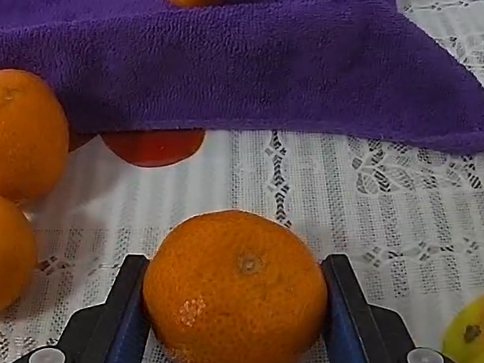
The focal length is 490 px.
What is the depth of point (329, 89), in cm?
14.9
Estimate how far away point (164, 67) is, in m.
0.147
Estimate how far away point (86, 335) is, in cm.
8.2
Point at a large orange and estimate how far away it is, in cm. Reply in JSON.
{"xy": [233, 286], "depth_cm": 9.4}
